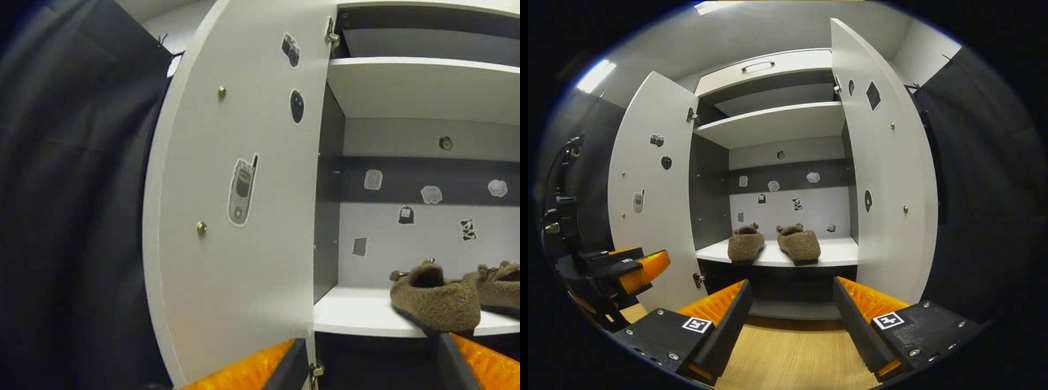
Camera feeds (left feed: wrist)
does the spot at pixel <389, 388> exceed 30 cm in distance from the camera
yep
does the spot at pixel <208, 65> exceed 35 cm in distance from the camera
nope
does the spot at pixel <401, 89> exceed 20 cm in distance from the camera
yep
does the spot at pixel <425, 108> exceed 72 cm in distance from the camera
nope
